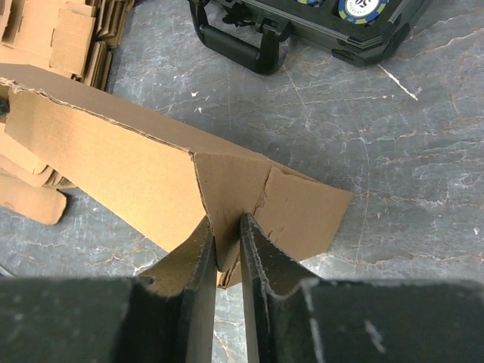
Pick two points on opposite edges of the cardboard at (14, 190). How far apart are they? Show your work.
Real span ~ 5.6 cm
Edge pixels: (9, 208), (18, 179)
Span in pixels = sqrt((18 - 9)**2 + (208 - 179)**2) = 30 px
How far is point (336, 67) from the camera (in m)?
0.34
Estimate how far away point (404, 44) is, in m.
0.31
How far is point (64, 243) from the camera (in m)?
0.51
